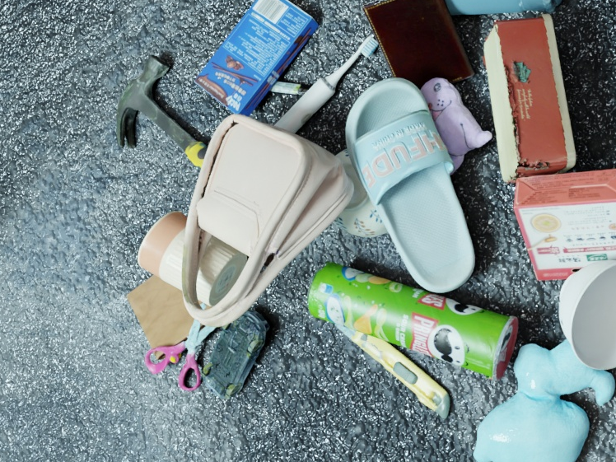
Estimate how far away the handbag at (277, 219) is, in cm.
85.1
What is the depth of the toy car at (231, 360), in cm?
94.6
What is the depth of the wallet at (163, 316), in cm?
99.5
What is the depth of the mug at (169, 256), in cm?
95.4
